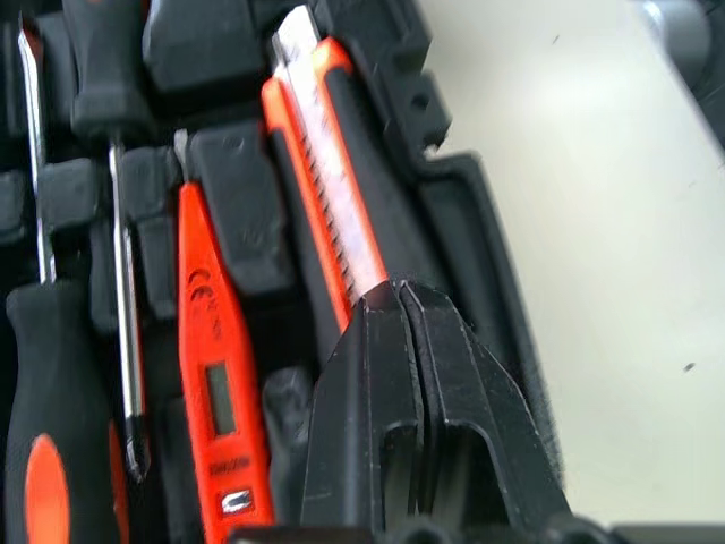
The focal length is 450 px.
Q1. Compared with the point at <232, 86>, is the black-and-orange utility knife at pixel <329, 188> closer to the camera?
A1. Yes

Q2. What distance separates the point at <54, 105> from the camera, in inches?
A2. Around 5 in

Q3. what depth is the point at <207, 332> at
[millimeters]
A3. Around 112 mm

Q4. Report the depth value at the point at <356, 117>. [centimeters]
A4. Around 12 cm

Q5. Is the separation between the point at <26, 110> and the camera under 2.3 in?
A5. No

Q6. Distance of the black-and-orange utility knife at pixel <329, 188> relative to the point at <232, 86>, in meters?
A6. Around 0.05 m

